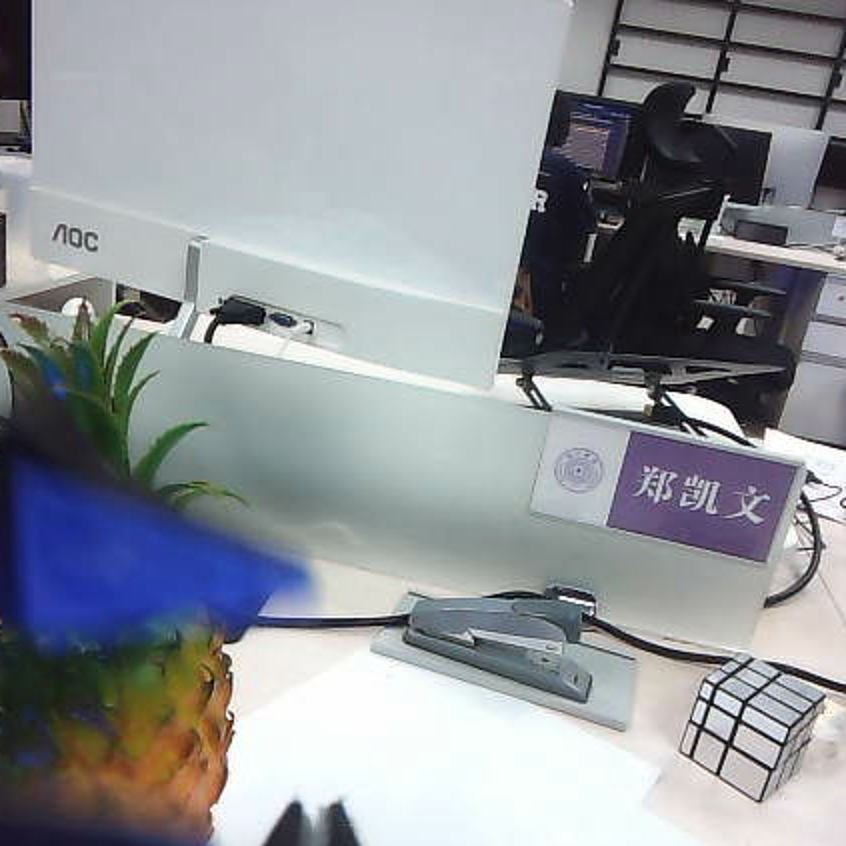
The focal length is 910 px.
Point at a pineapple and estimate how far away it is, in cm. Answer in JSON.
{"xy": [113, 735], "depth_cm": 31.0}
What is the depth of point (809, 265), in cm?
374.2
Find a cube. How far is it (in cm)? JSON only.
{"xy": [749, 733], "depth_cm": 55.7}
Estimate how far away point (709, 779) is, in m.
0.572
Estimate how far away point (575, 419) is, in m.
0.671
